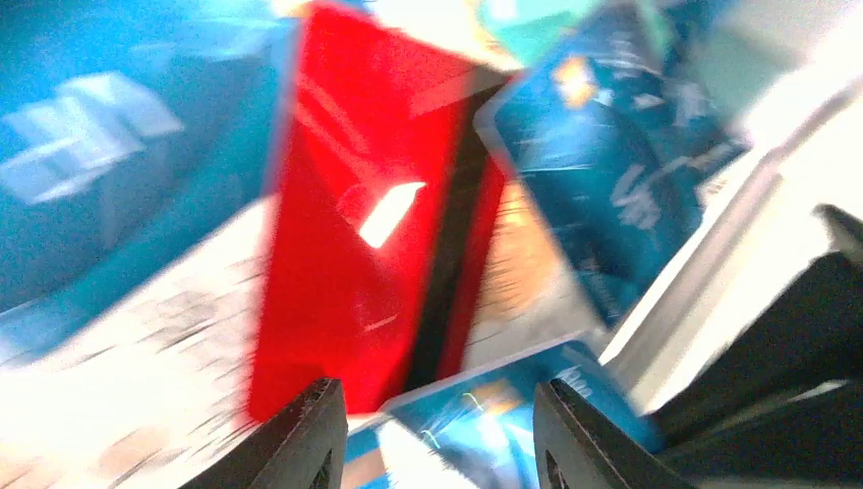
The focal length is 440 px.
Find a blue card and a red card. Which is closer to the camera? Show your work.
Blue card: at (478, 408), depth ~ 12.0 cm
Red card: at (366, 224), depth ~ 9.3 cm
Depths: 9.3 < 12.0
Closer to the camera: red card
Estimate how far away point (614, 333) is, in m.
0.142
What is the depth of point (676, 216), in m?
0.142
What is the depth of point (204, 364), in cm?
8.5
